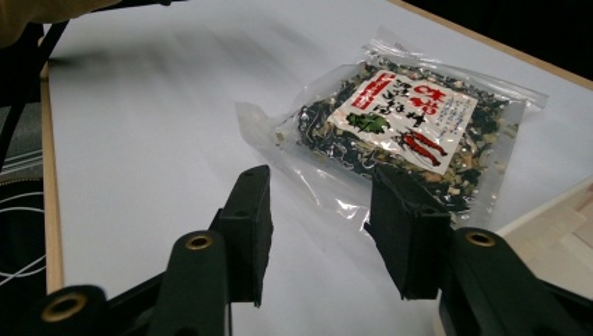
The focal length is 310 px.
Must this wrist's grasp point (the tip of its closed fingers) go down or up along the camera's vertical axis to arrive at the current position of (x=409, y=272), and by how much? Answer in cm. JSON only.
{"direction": "down", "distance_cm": 2.0}

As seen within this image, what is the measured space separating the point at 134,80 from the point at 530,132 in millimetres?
393

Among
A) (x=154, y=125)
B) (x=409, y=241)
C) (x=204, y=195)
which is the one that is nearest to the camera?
(x=409, y=241)

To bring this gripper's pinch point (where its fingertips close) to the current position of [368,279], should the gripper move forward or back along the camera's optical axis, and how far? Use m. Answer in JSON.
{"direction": "forward", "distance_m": 0.065}

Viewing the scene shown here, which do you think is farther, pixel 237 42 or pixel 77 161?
pixel 237 42

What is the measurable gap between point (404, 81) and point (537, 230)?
18.6 centimetres

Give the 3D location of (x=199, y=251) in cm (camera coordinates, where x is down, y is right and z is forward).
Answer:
(1.8, -2.1, 6.5)

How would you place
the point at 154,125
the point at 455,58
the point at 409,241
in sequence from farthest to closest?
the point at 455,58 → the point at 154,125 → the point at 409,241

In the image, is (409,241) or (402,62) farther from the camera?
(402,62)

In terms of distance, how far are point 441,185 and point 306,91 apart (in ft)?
0.510

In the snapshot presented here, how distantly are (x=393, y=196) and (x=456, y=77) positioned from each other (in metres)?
0.290

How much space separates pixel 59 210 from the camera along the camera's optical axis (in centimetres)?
20.7

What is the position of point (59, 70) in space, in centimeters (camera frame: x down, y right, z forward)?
(-10.7, -26.0, 33.1)

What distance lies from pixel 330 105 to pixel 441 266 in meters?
0.208

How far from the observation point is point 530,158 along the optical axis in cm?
25.2

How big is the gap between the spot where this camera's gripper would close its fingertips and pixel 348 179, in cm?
11.4

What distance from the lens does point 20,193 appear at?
31.4 centimetres

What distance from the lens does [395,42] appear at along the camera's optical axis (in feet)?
1.208

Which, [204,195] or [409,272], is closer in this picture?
[409,272]

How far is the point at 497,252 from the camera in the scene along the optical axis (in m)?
0.063

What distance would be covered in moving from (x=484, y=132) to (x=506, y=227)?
5.56 inches

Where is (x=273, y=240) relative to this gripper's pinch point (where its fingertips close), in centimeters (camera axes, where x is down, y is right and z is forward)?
(3.9, -2.3, 8.2)

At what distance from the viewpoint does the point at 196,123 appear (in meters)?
0.274

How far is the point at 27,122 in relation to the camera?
4.239 feet

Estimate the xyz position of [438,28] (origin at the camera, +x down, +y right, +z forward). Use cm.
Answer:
(-20.3, 20.7, 44.0)

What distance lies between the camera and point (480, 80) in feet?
1.029

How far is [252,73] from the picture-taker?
1.104 ft
